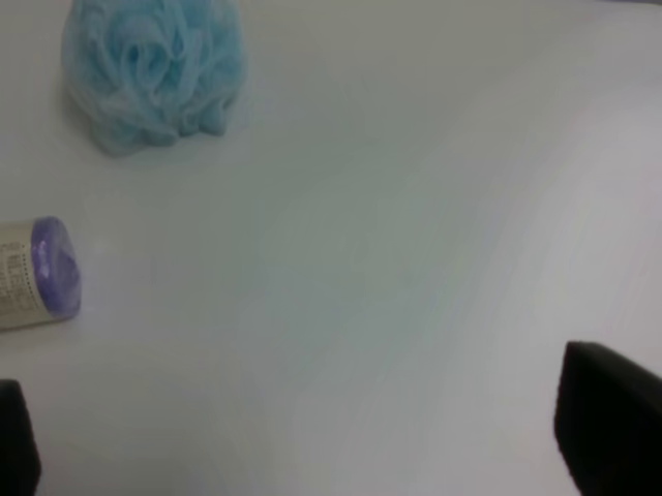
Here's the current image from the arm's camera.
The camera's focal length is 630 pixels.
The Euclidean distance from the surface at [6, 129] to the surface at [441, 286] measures 34.7 cm.
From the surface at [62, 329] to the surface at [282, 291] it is 13.9 cm.
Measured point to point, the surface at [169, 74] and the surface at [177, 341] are 18.0 cm apart.
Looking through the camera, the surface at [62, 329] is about 39.9 cm away.
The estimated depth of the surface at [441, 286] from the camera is 42.6 cm.
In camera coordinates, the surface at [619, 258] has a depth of 44.3 cm.
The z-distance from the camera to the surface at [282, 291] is 41.9 cm.
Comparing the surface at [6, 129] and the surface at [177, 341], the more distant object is the surface at [6, 129].
